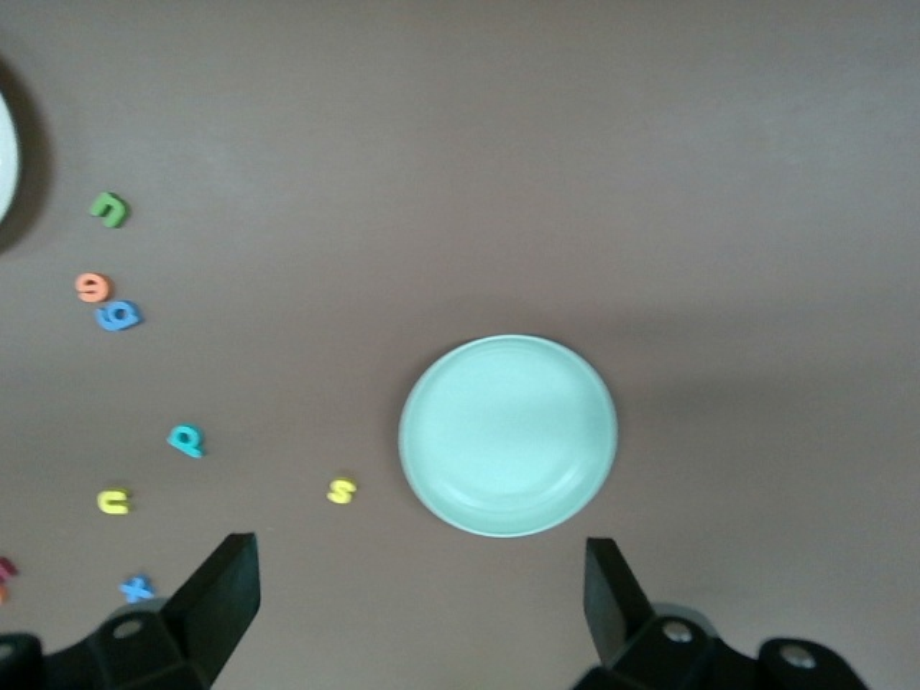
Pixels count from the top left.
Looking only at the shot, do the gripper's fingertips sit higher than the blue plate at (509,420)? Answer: no
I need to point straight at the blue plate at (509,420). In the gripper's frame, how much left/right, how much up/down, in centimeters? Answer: right: 5.8, down: 5.2
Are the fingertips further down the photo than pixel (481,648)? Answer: no
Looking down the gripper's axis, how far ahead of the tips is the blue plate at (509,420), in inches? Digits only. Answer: 14.2
